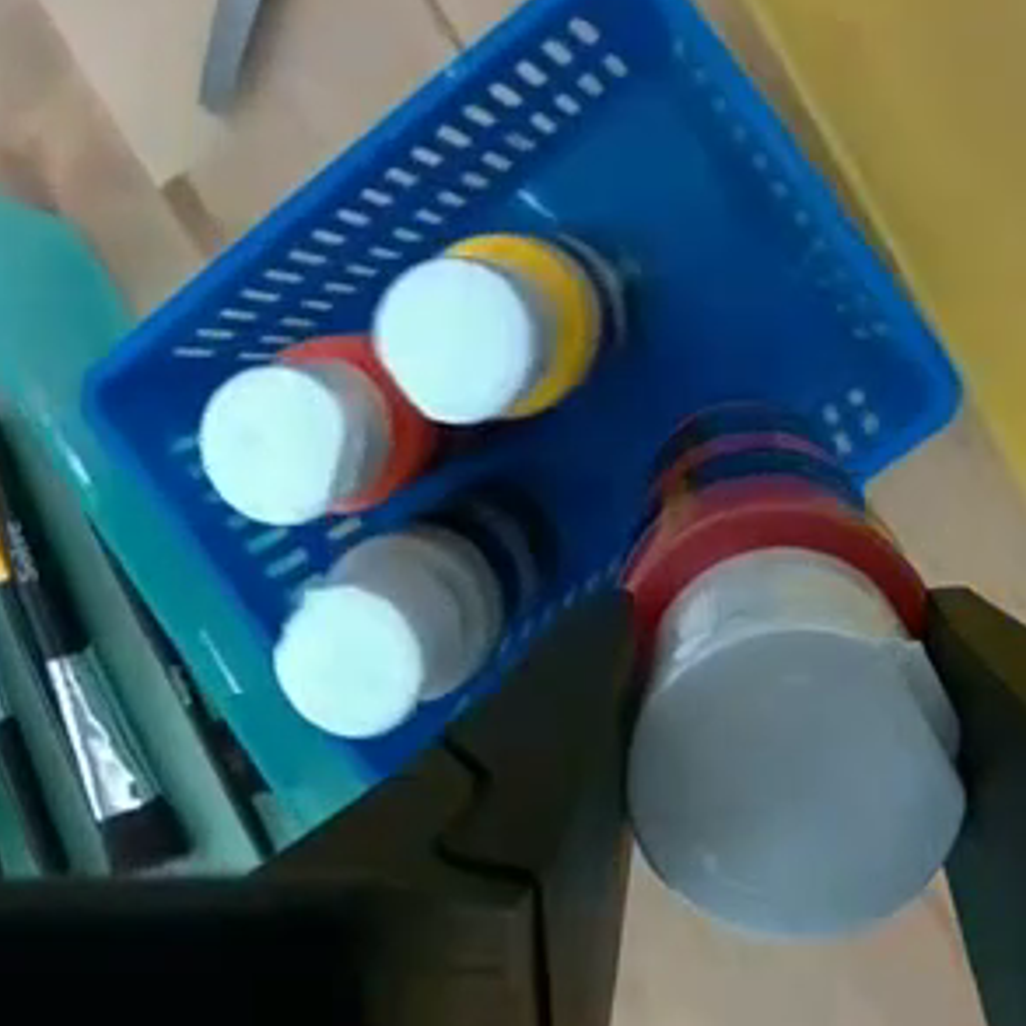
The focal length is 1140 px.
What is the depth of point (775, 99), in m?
0.271
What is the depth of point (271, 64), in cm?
28.4
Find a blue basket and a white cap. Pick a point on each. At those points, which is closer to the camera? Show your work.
Blue basket: at (593, 131), depth ≈ 27.4 cm
White cap: at (292, 414), depth ≈ 18.8 cm
Comparison: 18.8 < 27.4
Answer: white cap
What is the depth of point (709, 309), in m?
0.278
